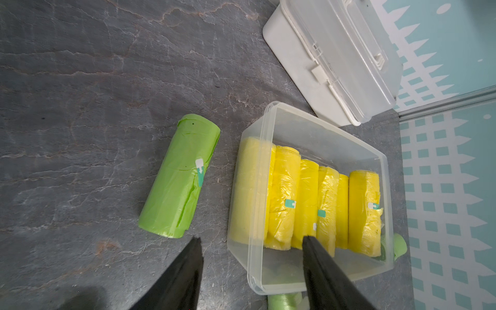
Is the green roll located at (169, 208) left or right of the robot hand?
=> Left.
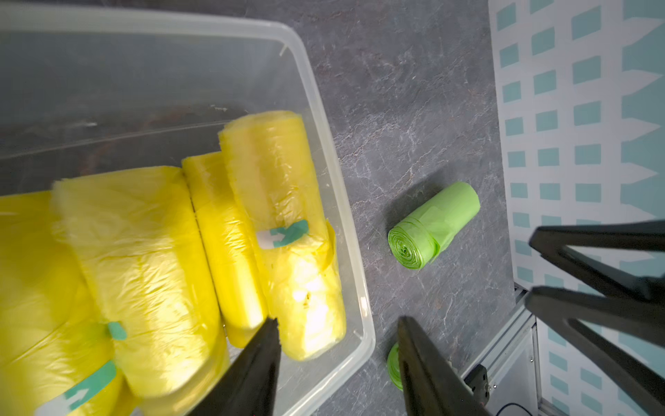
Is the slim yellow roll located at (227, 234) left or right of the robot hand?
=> Left.
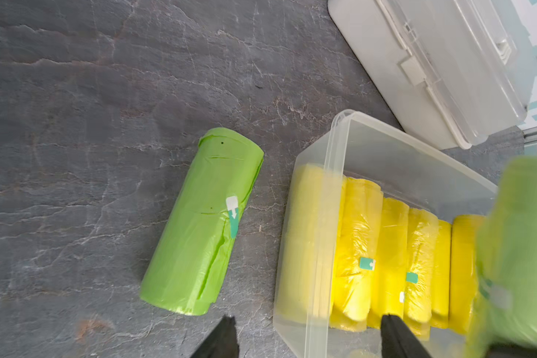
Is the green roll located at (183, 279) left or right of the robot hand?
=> Left.
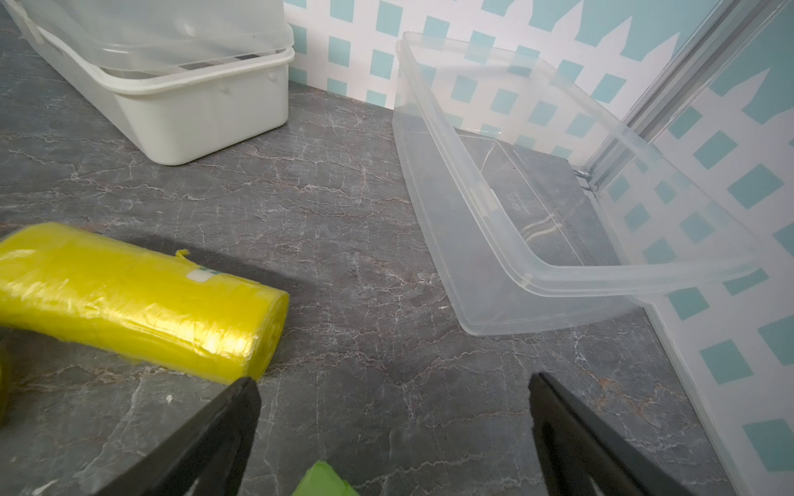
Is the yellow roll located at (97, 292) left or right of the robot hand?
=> Left.
